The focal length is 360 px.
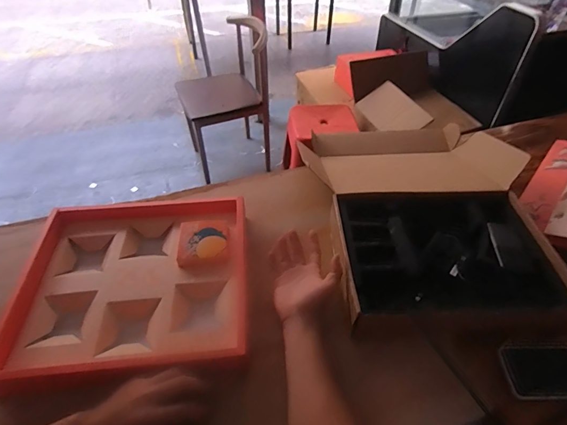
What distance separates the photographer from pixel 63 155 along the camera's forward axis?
2.230 m

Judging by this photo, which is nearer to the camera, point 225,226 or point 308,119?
point 225,226

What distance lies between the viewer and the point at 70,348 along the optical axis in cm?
54.6

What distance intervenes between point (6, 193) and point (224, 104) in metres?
1.323

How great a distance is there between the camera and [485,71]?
6.103 feet

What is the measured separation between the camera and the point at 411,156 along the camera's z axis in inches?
38.41

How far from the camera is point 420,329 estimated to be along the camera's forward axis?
57.0cm

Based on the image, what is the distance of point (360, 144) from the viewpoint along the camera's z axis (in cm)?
100.9

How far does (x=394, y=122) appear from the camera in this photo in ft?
5.249

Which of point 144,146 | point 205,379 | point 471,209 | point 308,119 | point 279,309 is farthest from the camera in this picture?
point 144,146

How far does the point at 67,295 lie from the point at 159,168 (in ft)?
5.472

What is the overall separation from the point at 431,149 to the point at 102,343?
34.75 inches

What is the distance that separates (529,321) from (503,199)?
0.245 meters

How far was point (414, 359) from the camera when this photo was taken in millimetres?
541

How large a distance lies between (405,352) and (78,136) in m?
2.503

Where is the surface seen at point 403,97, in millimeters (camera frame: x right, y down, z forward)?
(552, -529, 1618)

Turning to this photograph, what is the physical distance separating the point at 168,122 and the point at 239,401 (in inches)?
89.38

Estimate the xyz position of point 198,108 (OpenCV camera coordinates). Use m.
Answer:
(-0.419, -0.516, 1.773)

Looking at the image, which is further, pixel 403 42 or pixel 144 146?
pixel 144 146

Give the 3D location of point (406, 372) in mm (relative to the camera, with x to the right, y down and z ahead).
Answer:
(184, 239, 526)

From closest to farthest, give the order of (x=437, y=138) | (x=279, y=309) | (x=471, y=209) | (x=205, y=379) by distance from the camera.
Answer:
(x=205, y=379), (x=279, y=309), (x=471, y=209), (x=437, y=138)

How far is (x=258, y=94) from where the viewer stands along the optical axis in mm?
1782

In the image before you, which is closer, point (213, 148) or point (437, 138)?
point (437, 138)
